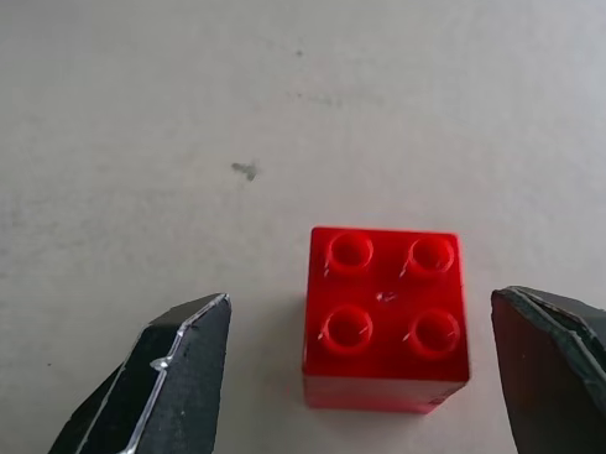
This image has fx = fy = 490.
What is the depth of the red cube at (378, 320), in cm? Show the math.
True size ≈ 3.1 cm
Edges: (305, 316), (466, 325)
Size in pixels = √((466 − 305)² + (325 − 316)²) = 161 px
Depth = focal length × true size / size in pixels = 490 × 3.1 / 161 = 9.4 cm
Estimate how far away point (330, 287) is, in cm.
9.6
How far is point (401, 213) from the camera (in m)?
0.138
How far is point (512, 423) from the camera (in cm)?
9.1
